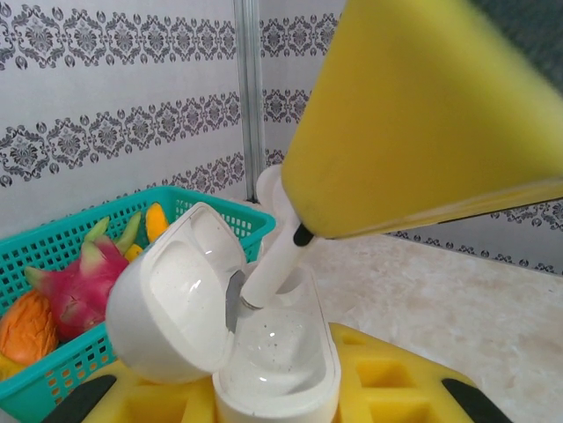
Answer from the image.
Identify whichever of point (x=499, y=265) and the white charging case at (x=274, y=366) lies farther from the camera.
Point (x=499, y=265).
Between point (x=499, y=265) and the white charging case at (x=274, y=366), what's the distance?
Around 58.5 cm.
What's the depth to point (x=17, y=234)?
Around 44.8 cm.
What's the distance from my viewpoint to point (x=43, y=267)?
Around 46.5 cm.
